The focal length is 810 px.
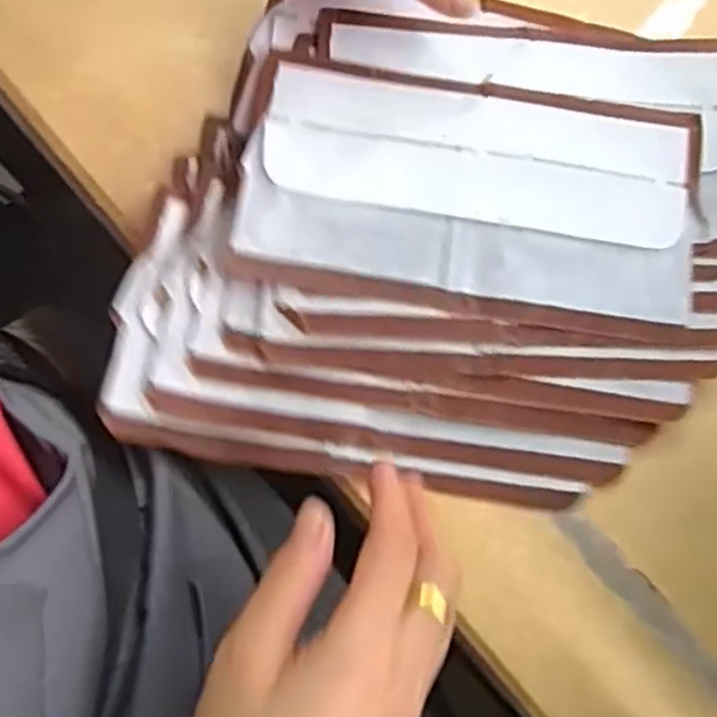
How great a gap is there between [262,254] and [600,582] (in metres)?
0.217

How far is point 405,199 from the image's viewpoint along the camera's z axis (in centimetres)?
39.6

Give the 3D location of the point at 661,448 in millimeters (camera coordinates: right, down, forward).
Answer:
(147, 43, 396)

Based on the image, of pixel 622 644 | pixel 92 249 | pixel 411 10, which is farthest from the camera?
pixel 92 249

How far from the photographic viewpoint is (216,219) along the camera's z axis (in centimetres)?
40.2

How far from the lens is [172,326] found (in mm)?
388

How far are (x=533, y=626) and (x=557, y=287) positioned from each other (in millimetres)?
155

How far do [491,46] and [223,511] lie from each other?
278mm

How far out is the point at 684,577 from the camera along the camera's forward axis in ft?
1.259

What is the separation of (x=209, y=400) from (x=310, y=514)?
0.113 metres

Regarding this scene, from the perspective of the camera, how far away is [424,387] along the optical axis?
391 mm

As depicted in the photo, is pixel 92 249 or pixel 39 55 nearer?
pixel 39 55

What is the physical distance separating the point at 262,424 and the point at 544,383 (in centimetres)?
13.6

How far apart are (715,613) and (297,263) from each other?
9.89 inches

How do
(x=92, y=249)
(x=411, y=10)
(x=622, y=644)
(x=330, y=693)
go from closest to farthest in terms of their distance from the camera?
(x=330, y=693)
(x=622, y=644)
(x=411, y=10)
(x=92, y=249)

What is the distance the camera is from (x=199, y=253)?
0.394 meters

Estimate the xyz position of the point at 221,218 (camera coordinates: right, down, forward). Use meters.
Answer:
(-0.068, -0.071, 0.403)

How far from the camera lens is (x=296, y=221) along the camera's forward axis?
39.0 cm

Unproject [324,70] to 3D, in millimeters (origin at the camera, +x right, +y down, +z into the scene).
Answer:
(-18, -152, 413)

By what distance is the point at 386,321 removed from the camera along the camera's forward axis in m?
0.391

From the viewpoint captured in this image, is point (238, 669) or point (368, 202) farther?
point (368, 202)

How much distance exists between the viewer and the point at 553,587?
0.379m

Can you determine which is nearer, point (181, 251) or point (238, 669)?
point (238, 669)
